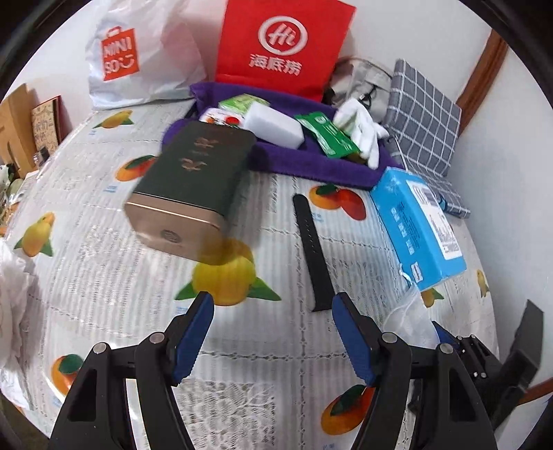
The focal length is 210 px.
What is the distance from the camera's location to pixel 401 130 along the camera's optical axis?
1.099 ft

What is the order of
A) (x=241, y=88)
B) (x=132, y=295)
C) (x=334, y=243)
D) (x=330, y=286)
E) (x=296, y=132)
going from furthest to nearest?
(x=241, y=88) > (x=296, y=132) > (x=334, y=243) > (x=330, y=286) > (x=132, y=295)

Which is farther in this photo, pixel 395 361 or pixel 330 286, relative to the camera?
pixel 330 286

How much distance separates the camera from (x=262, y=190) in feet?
0.782

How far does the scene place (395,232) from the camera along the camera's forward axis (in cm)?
24.0

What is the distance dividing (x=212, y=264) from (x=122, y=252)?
0.089 metres

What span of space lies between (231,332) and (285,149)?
0.652 feet

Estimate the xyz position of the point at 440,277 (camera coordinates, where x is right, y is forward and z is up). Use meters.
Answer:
(0.177, 0.170, -0.038)

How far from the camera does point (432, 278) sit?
7.13 inches

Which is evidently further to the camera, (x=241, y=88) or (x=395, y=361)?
(x=241, y=88)

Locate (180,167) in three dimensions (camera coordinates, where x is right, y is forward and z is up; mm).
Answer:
(-71, 145, 56)

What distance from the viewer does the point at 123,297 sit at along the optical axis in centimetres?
14.1

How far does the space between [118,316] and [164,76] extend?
1.216 ft

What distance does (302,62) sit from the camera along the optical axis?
29.5cm

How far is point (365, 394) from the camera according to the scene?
0.474ft

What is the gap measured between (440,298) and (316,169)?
250mm

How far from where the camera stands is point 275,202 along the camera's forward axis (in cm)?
23.4

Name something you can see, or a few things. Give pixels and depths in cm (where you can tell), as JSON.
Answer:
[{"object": "white plastic bag", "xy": [138, 52]}, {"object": "white sponge block", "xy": [275, 121], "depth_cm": 24.9}, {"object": "red paper bag", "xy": [282, 45]}, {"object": "green packet", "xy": [327, 135], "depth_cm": 27.7}, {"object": "dark green tin", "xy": [194, 187], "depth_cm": 13.8}, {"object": "grey checked cushion", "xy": [423, 114], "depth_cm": 31.3}]
